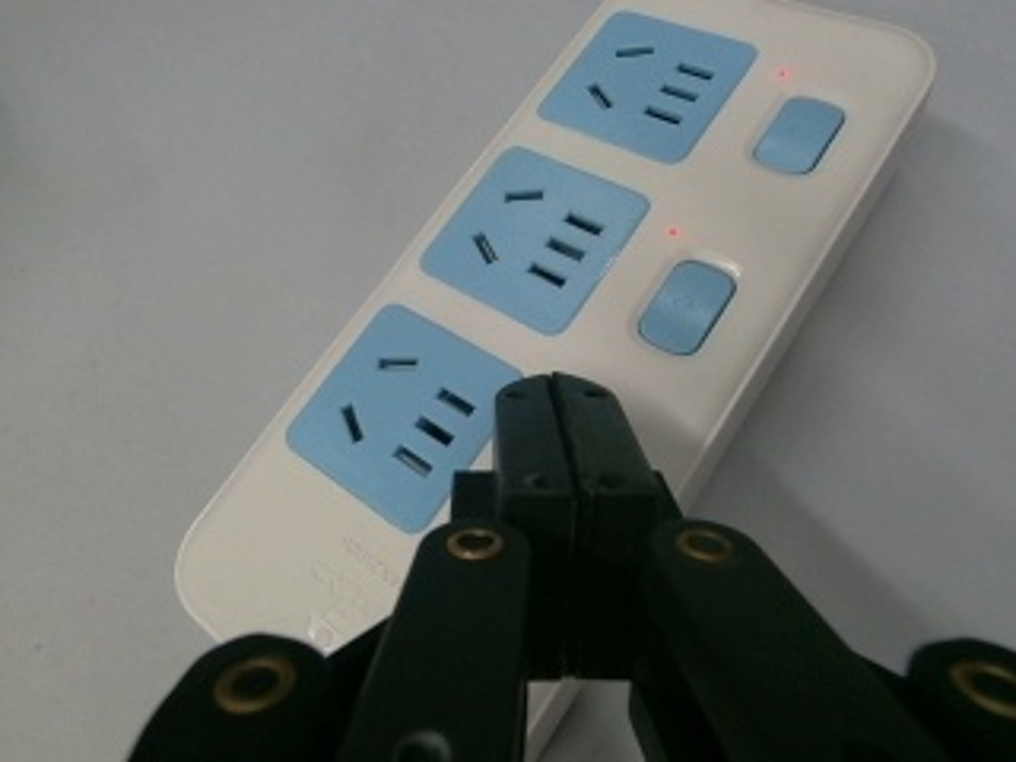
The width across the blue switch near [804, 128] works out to 0.011 m.
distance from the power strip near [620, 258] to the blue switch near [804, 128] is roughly 0.043 m
